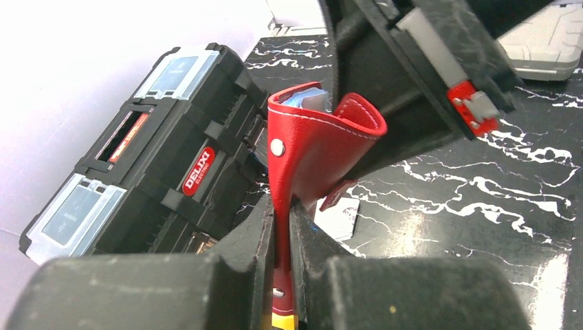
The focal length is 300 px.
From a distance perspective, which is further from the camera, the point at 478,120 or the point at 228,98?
the point at 228,98

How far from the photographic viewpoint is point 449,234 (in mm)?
391

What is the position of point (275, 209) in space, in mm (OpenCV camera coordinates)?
(-4, 17, 122)

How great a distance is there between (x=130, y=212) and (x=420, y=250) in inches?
14.88

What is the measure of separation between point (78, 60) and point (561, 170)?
0.751 metres

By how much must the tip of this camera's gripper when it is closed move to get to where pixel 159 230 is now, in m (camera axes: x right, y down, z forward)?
(-0.168, 0.067, 0.249)

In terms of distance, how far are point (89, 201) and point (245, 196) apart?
0.252 meters

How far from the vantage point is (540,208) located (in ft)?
1.200

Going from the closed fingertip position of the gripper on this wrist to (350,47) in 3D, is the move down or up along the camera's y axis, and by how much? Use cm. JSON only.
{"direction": "up", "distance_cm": 7.0}

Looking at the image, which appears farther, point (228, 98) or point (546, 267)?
point (228, 98)

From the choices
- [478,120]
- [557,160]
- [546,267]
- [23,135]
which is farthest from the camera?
[23,135]

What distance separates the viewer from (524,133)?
422mm

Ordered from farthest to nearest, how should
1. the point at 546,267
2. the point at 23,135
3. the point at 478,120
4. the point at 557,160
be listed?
the point at 23,135 → the point at 557,160 → the point at 546,267 → the point at 478,120

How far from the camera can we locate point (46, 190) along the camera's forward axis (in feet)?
1.653

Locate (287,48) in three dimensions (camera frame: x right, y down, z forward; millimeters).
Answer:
(3, -312, 776)

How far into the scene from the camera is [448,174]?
43.3cm

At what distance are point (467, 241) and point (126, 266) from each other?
435mm

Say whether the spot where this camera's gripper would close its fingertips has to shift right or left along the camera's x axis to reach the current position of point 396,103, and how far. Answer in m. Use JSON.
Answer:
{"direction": "right", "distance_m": 0.050}

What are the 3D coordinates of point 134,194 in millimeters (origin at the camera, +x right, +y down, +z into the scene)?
(-190, 33, 371)

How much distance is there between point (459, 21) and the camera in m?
0.090

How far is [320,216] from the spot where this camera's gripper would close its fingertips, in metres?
0.331

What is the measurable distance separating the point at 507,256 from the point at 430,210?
101 mm

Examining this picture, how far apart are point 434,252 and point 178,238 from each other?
1.129 feet

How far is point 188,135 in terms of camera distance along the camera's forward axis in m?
0.424

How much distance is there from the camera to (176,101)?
43.5 centimetres

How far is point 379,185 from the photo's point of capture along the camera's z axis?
467 mm

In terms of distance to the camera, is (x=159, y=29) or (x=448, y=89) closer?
(x=448, y=89)
